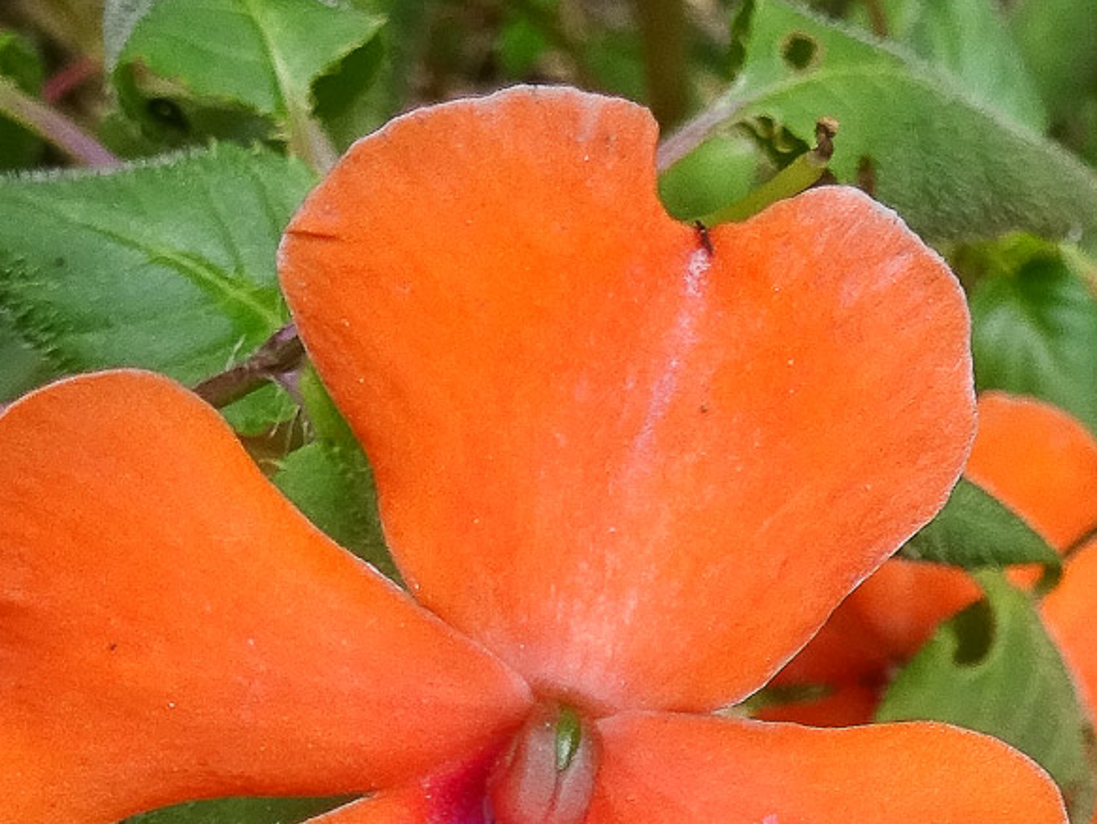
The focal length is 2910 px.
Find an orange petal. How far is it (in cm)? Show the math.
Pixel: (626, 396)
Edges: (294, 219), (898, 540)
Apparent size = √((898 − 294)² + (540 − 219)²) = 684 px
Real size ≈ 2.4 cm
Distance from the camera = focal length × real size ÷ apparent size = 2910 × 2.4 ÷ 684 = 10.2 cm
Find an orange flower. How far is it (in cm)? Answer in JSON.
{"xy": [468, 725], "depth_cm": 10.6}
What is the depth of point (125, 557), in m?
0.10
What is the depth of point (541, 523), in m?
0.10
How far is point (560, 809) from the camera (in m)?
0.11
